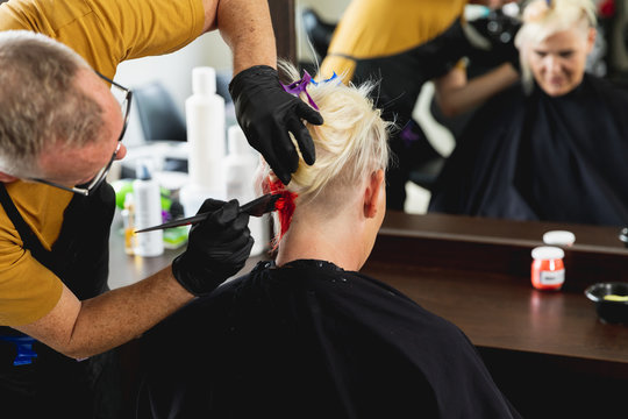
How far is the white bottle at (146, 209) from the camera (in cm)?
217.2
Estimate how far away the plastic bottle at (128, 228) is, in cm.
226.0
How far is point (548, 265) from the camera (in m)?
2.049
